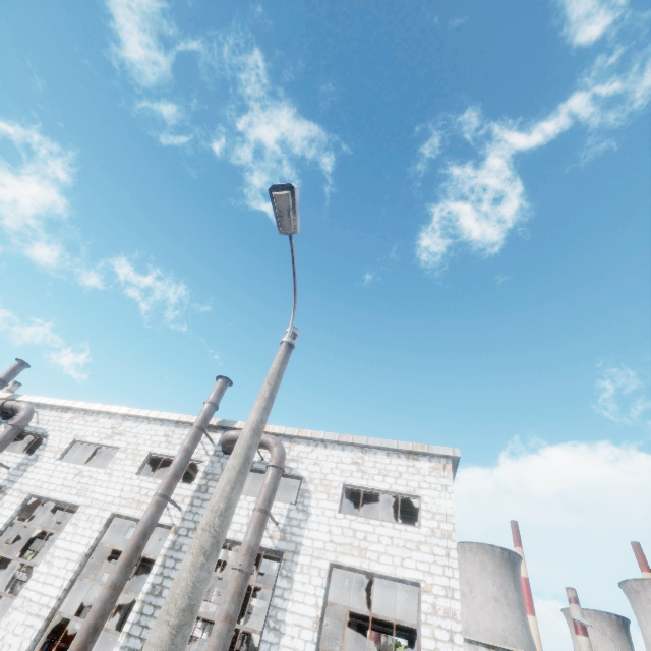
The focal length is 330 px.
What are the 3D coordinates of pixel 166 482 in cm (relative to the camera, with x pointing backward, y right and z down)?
(-1229, -601, 593)

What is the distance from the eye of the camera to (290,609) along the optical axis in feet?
32.8

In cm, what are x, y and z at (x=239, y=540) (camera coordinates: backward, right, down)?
(-1160, -306, 767)

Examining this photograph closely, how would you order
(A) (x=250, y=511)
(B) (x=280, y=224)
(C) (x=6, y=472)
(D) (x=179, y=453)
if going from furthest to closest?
1. (C) (x=6, y=472)
2. (D) (x=179, y=453)
3. (A) (x=250, y=511)
4. (B) (x=280, y=224)

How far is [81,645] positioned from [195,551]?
1004cm

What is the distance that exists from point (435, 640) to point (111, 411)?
16.4m

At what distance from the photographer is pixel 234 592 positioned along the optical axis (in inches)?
374

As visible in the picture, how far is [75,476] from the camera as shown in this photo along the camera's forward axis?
570 inches

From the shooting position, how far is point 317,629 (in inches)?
377

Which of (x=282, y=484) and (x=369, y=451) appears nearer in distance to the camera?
(x=369, y=451)

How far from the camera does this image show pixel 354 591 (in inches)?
962

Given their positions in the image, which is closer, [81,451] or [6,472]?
[6,472]

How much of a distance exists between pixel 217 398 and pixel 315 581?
26.8 feet

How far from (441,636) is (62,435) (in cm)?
1815

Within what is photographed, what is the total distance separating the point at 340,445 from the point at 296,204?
10731 mm

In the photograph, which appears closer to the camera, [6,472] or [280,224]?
[280,224]

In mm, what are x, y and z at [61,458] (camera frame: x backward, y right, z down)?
(-15398, -12487, 6280)

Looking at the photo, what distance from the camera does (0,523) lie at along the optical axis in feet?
44.0

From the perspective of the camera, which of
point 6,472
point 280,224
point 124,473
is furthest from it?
point 6,472

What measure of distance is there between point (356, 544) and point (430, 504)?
294 cm

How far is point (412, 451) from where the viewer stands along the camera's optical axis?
1280cm

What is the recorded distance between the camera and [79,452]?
21484 millimetres

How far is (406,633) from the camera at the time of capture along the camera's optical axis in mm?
21656
